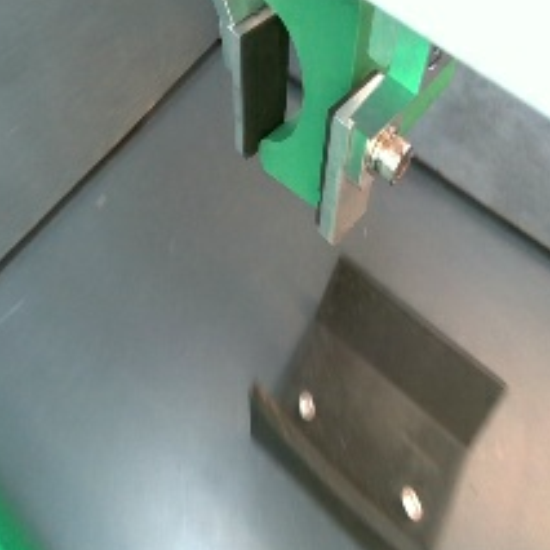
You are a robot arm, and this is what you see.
The distance between the lens and pixel (163, 419) is 0.269 metres.
From the lens, pixel (176, 27) is about 0.371 metres away.
Pixel (96, 388) has a depth from the camera of 0.275 metres.
Relative to the camera, pixel (236, 367) sits at a depth of 0.284 metres.
Pixel (336, 419) lies at roughly 0.267 metres from the camera.
The z-distance from the camera to pixel (109, 120) is 0.339 metres.
In this image, the depth of pixel (14, 122) is roughly 0.296 metres.
